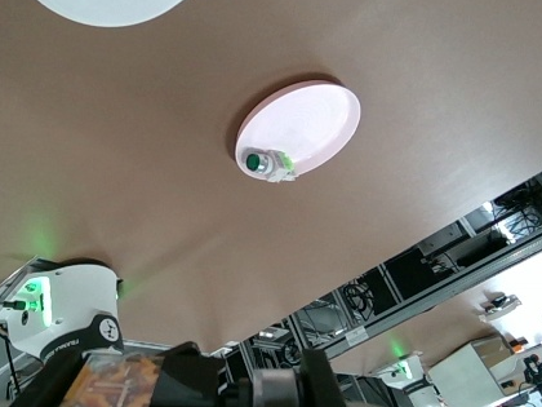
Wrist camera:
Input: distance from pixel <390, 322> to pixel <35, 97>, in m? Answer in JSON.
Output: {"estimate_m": 1.71}
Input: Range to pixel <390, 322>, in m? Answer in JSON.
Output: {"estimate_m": 1.96}
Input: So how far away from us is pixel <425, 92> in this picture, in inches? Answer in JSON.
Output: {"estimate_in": 30}
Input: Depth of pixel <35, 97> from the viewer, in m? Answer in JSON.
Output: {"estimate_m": 0.49}
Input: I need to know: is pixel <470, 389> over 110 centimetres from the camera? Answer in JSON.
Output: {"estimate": true}
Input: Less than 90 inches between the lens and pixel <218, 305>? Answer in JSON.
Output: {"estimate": true}
